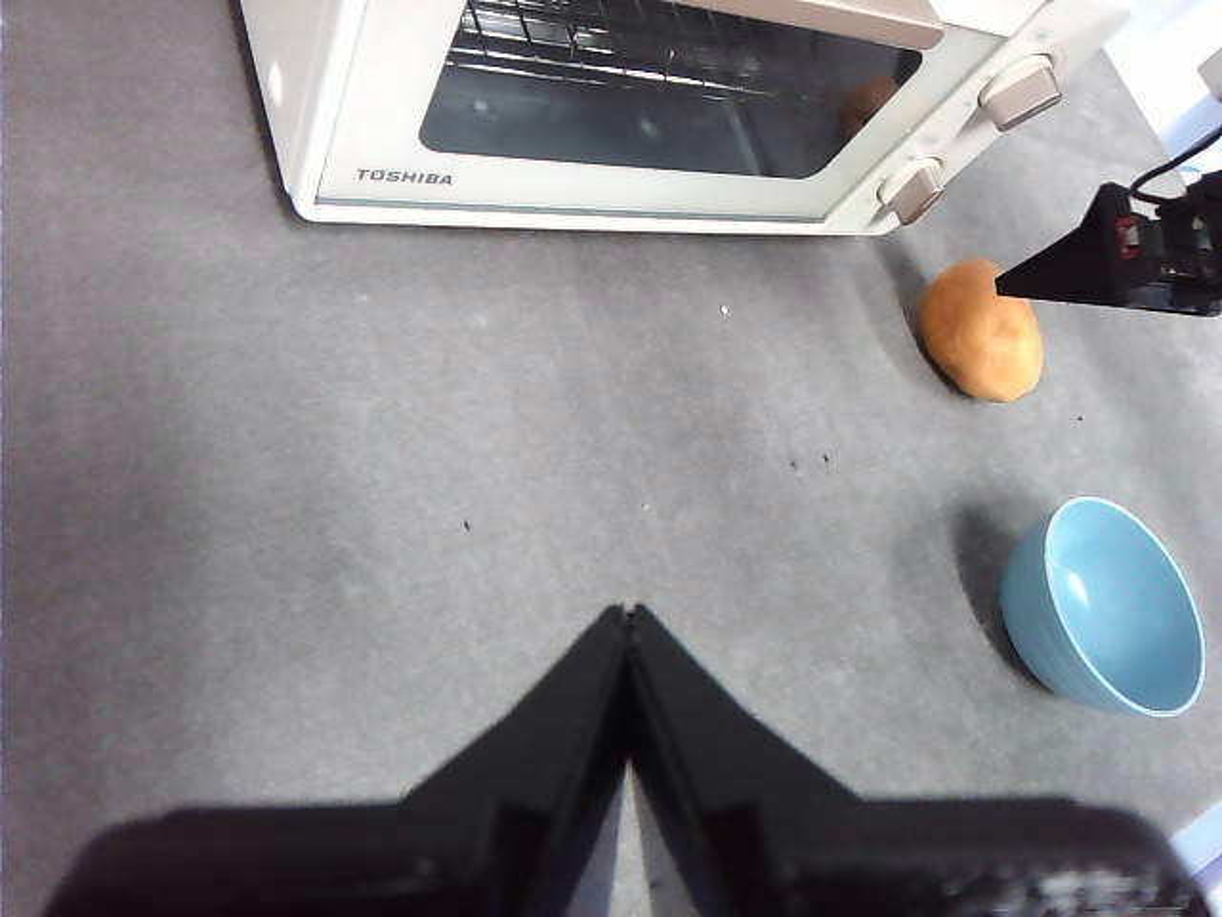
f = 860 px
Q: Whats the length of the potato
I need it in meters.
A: 0.093 metres
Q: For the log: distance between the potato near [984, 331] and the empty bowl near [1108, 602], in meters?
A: 0.176 metres
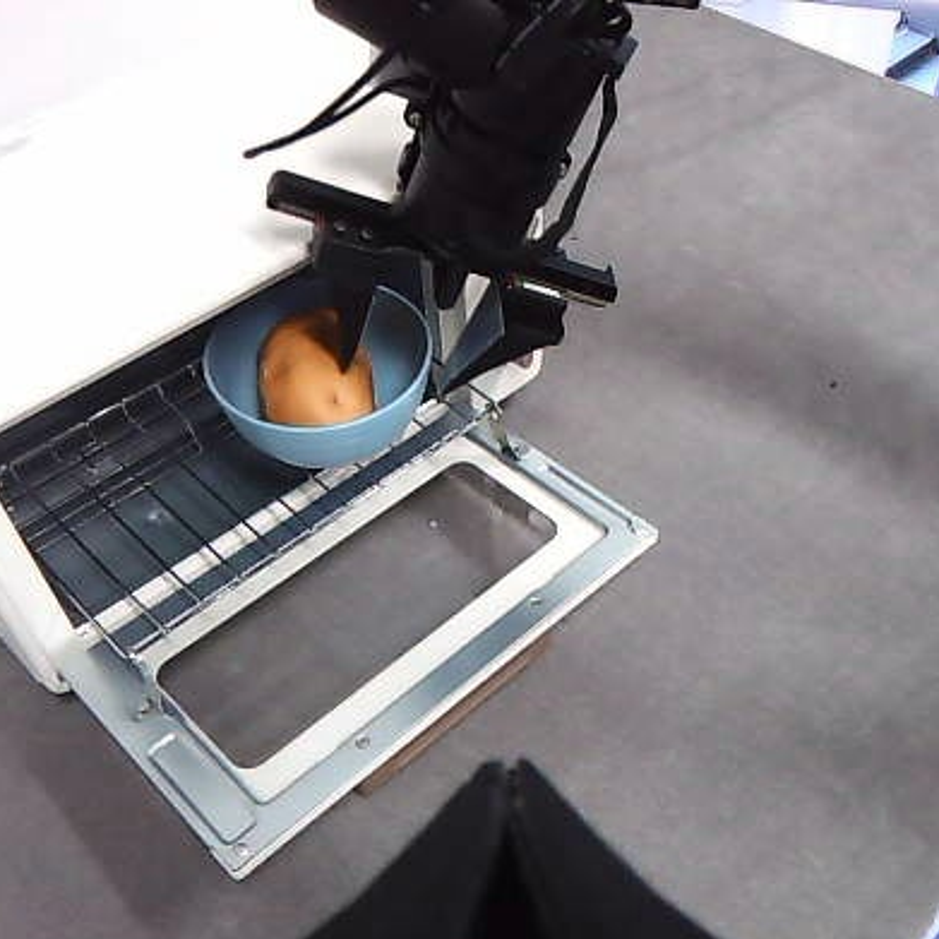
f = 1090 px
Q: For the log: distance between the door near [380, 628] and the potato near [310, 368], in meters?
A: 0.152 metres
